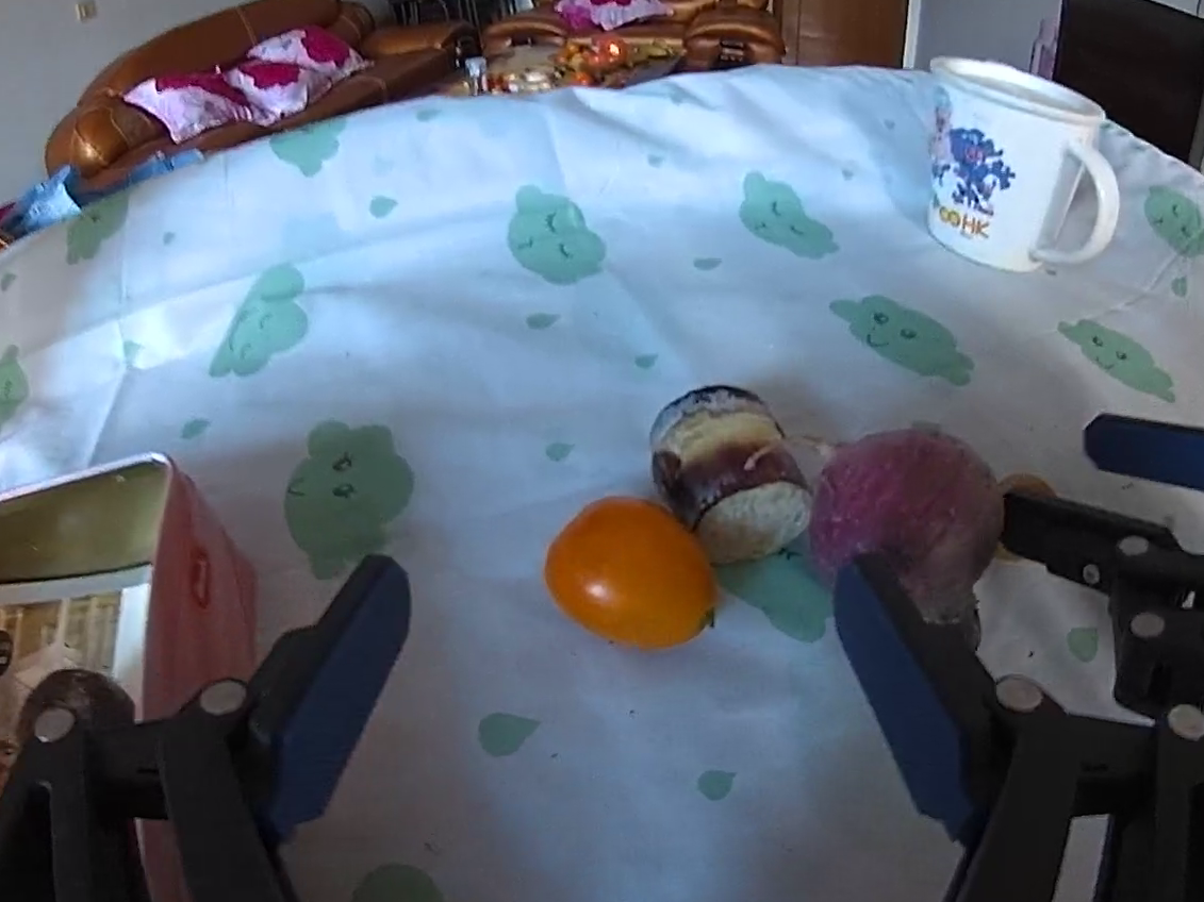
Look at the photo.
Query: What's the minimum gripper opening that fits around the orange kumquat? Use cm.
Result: 4.0
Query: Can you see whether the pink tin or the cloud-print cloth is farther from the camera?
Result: cloud-print cloth
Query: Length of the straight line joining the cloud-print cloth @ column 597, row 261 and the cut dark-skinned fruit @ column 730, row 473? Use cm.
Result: 17.1
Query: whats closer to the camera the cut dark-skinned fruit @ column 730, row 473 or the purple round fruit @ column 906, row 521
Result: purple round fruit
